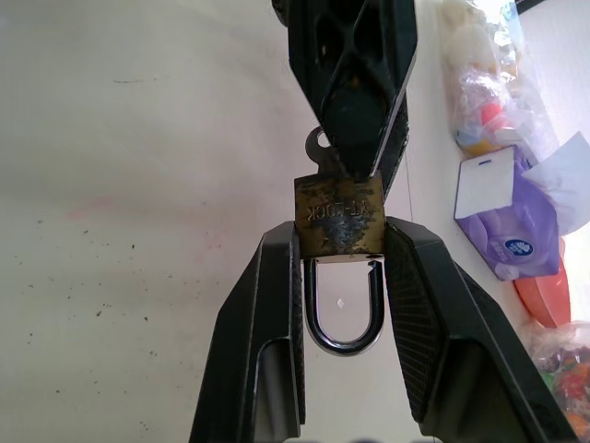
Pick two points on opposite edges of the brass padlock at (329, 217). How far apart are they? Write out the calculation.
Physical size ~ 2.2 cm
Opposite edges: (296, 218), (383, 217)
Size in the image = sqrt((383 - 296)**2 + (218 - 217)**2) = 87 px
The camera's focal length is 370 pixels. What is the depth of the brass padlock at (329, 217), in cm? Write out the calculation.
Distance from the camera = focal length * physical size / size in the image = 370 * 2.2 / 87 = 9.4 cm
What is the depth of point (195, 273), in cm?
16.6
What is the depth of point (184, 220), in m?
0.169
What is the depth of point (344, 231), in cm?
9.2
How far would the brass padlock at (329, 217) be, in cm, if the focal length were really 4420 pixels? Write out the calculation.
Distance from the camera = focal length * physical size / size in the image = 4420 * 2.2 / 87 = 111.8 cm
